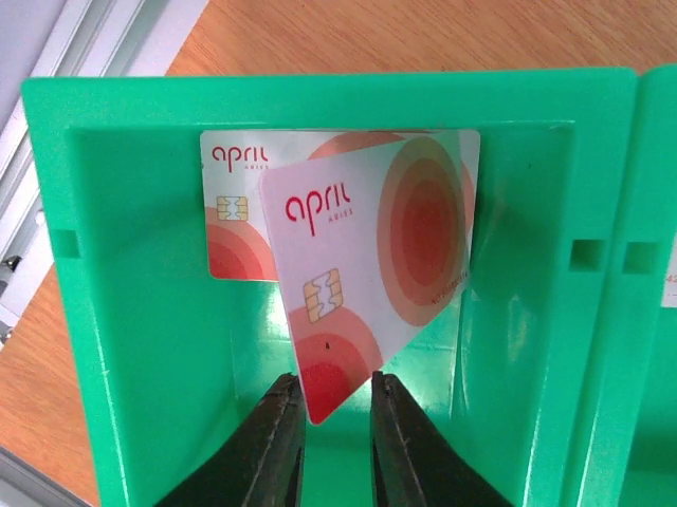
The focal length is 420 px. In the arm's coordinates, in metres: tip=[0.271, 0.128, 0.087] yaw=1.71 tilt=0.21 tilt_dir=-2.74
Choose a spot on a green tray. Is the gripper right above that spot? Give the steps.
Green tray: at (532, 374)
Where the gripper would land: (337, 396)
Error right in the image ≈ 0.044 m
Error up in the image ≈ 0.006 m
Image right, in the arm's axes = (cos(yaw), sin(yaw)) = (cos(1.71), sin(1.71)) = (-0.139, 0.990)
Image up, in the arm's axes = (-sin(yaw), cos(yaw)) = (-0.990, -0.139)
Move = error right × image right + error up × image up = 0.044 × (-0.139, 0.990) + 0.006 × (-0.990, -0.139) = (-0.012, 0.043) m
New position = tip + move = (0.271, 0.128) + (-0.012, 0.043) = (0.259, 0.171) m
Distance to move = √((-0.012)² + 0.043²) = 0.045 m
Lined up (within 0.02 m)? 0.045 ≥ 0.02, so no
